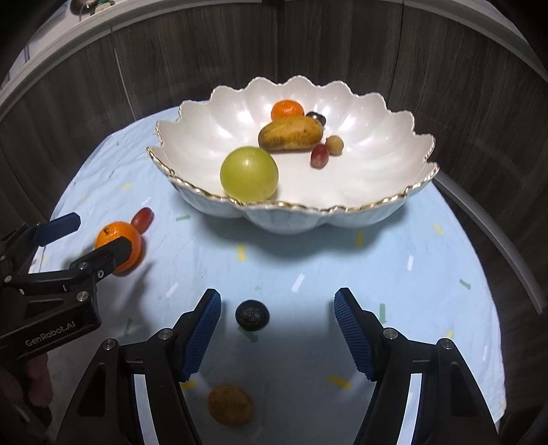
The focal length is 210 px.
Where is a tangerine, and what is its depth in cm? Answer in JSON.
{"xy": [287, 109], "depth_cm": 23.8}
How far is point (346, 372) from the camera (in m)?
0.108
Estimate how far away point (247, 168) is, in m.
0.151
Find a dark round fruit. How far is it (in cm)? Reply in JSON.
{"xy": [252, 315], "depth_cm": 12.4}
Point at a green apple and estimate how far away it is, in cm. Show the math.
Position in the image: (249, 174)
Endpoints: (219, 176), (278, 172)
Apparent size = √((278 - 219)² + (176 - 172)²) = 59 px
Physical size ≈ 4.6 cm
Distance from the camera = focal length × physical size / apparent size = 210 × 4.6 / 59 = 16.4 cm
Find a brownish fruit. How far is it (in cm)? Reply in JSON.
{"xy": [230, 405], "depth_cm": 8.4}
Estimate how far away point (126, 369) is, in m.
0.056
